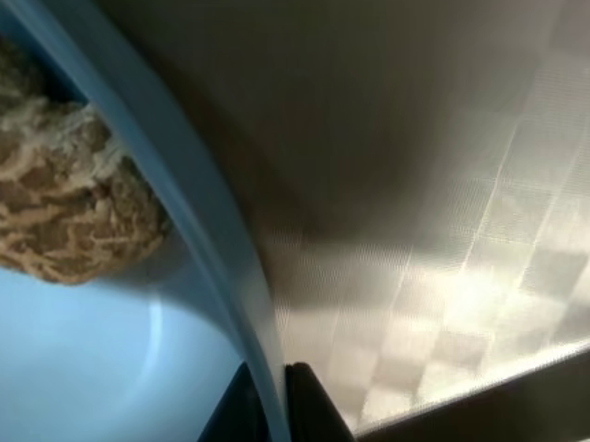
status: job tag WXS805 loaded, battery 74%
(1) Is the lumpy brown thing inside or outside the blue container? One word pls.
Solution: Inside
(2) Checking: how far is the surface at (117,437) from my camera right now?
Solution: About 12 centimeters
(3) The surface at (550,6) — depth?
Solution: About 8 centimeters
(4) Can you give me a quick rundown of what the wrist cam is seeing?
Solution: A blue, round-rimmed dish or bowl fills the left side, with a rough, wrinkled brown object in it. It's on a pale, shiny surface with a checked pattern, partly in shadow and with a bright glare on the right. Dark gripper tips show at the bottom, right at the dish's rim.
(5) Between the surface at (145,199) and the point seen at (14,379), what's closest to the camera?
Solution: The surface at (145,199)
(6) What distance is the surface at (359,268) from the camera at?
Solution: About 10 centimeters
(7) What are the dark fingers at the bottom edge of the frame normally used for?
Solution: They're gripper fingers, used to grasp and hold objects.
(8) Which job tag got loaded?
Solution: The loaded job tag is WXS805.
